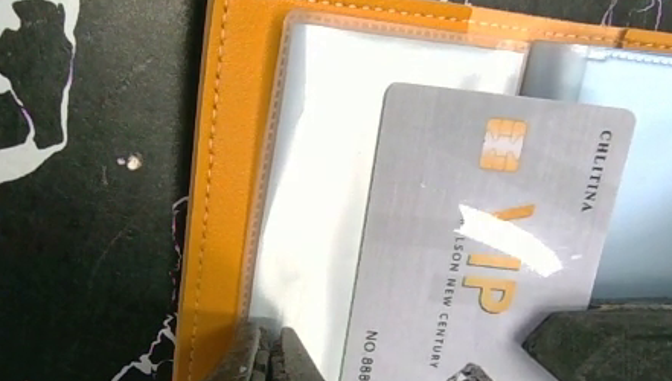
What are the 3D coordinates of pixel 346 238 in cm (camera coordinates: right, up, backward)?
(0.2, -1.1, -14.6)

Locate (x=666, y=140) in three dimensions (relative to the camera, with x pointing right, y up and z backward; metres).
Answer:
(0.077, 0.011, -0.162)

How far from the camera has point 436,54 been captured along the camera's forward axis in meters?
0.145

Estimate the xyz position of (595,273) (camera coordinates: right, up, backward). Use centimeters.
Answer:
(6.0, -2.0, -15.8)

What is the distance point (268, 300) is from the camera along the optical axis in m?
0.143

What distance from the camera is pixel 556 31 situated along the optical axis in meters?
0.155

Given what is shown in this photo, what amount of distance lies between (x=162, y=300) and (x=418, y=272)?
0.058 meters

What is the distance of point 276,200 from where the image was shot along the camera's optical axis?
13.8 centimetres

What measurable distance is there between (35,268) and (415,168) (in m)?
0.082

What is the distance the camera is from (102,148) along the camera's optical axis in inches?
4.96

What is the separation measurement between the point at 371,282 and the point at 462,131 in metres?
0.039

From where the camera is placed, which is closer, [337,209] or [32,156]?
[32,156]

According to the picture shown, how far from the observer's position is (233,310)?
0.462 ft

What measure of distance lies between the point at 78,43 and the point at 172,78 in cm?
1.8

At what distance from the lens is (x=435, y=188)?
0.489 ft

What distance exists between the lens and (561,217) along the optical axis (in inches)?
6.09

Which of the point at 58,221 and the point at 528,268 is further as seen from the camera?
the point at 528,268

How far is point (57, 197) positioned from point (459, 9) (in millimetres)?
91

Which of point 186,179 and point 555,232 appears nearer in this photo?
point 186,179

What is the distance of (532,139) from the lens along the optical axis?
0.497 ft

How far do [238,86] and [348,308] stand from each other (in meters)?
0.056
